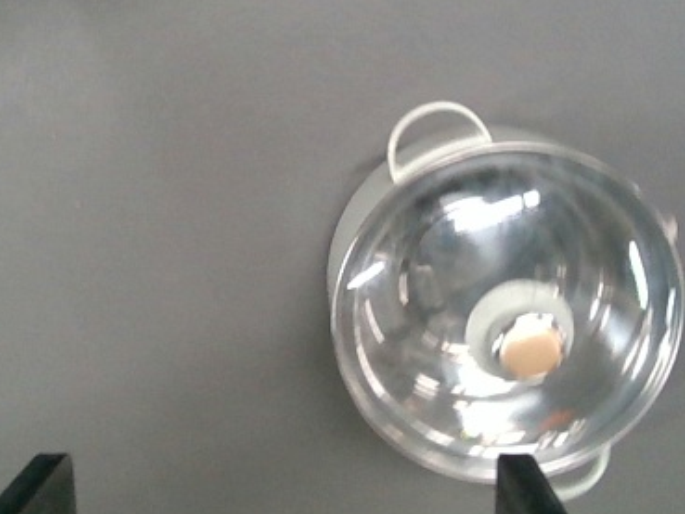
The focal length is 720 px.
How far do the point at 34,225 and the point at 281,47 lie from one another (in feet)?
0.849

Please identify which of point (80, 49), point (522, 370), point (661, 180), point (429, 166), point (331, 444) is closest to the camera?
point (522, 370)

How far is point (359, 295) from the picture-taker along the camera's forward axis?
514 mm

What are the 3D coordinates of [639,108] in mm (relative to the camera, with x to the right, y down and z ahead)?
(245, -123, 595)

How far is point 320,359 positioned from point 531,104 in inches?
11.11

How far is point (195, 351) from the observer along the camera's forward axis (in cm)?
63.5

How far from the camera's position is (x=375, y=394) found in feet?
1.652

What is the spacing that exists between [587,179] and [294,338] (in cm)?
28.5

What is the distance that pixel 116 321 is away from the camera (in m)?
0.626

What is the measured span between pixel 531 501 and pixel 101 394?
0.576 m

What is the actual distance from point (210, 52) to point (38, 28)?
0.142 metres

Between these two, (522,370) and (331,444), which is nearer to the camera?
(522,370)

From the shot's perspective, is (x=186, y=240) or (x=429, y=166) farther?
(x=186, y=240)

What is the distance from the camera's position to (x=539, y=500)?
0.130 metres

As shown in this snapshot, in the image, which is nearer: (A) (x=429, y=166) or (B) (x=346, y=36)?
(A) (x=429, y=166)

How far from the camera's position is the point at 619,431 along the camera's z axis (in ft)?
1.652

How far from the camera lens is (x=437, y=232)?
0.593m

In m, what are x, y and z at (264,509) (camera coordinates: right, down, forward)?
(-0.073, 0.234, 0.674)

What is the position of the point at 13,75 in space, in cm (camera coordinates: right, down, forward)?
(-27.0, -14.9, 57.3)

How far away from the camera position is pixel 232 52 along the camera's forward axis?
574 millimetres

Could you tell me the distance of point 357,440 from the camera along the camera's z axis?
659mm

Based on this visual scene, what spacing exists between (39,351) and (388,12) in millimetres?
419

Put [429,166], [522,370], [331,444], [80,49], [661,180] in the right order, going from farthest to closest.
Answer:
[331,444]
[661,180]
[80,49]
[429,166]
[522,370]
